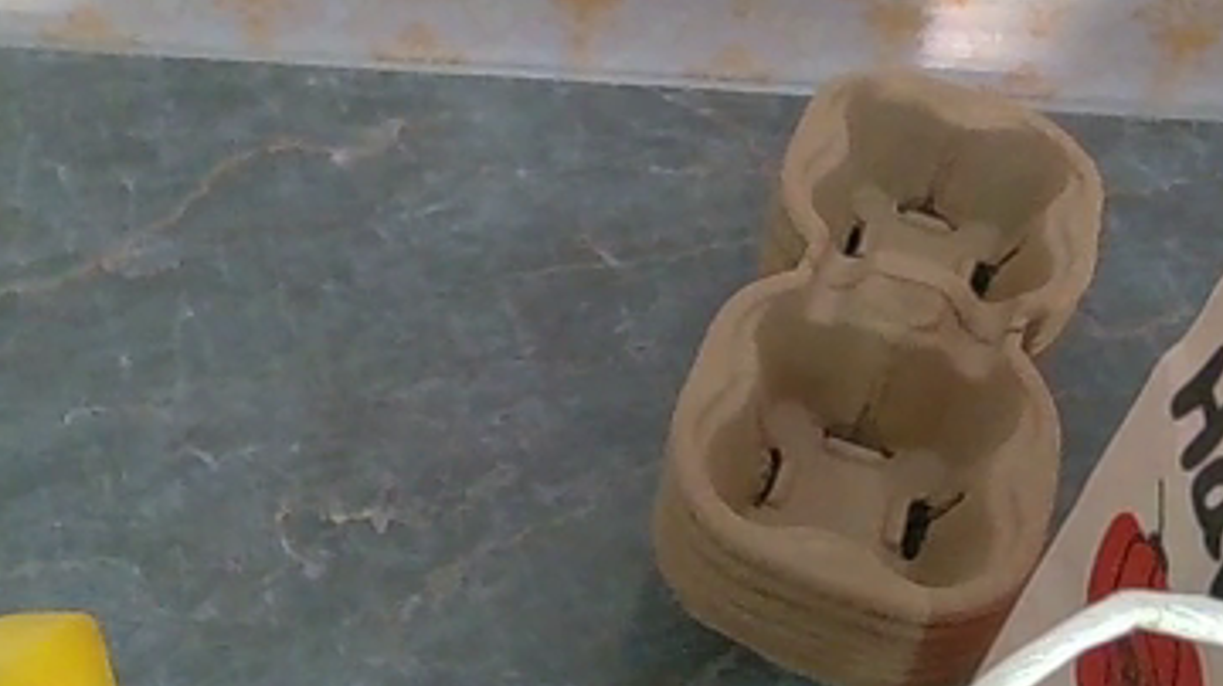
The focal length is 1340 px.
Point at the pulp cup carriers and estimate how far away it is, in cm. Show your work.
Location: (884, 399)
Opposite edges: (722, 310), (1062, 455)
Apparent size = √((1062 − 722)² + (455 − 310)²) = 370 px
True size ≈ 10.5 cm
Depth = focal length × true size / apparent size = 1340 × 10.5 / 370 = 38.0 cm
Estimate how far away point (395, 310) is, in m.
0.487
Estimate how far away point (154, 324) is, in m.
0.468
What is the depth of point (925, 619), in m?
0.340
